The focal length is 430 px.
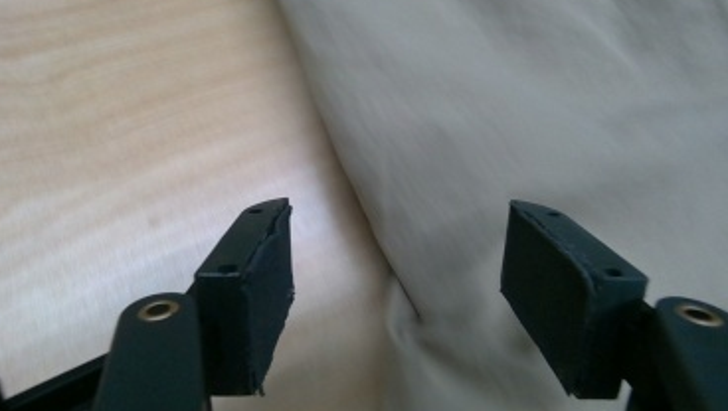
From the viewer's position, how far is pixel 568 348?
0.257 feet

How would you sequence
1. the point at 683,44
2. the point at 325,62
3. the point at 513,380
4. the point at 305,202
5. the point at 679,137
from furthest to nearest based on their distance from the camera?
1. the point at 683,44
2. the point at 679,137
3. the point at 325,62
4. the point at 305,202
5. the point at 513,380

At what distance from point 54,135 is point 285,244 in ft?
0.344

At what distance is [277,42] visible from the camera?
17.8 cm

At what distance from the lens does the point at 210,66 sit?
0.545 feet

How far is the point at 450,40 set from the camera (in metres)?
0.196

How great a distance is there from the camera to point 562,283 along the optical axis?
0.262 ft

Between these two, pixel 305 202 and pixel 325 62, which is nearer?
pixel 305 202

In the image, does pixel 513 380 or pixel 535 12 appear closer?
pixel 513 380

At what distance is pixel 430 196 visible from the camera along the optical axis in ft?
0.515

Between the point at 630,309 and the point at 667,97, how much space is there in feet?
0.641

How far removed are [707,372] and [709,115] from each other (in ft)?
0.721

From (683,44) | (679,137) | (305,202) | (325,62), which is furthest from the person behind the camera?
(683,44)

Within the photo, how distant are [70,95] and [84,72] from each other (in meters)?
0.012

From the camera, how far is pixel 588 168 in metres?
0.185

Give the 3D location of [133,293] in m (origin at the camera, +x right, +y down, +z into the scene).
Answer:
(-0.068, 0.026, 0.125)

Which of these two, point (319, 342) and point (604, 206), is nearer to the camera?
point (319, 342)

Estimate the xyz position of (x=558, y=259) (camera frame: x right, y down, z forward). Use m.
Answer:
(0.037, 0.010, 0.081)

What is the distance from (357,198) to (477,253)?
1.75 inches

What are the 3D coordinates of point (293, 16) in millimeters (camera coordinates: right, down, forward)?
(-29, -79, 178)

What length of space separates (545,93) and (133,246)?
18.0 centimetres

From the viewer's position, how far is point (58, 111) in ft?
0.477

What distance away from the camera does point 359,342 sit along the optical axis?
0.130 metres
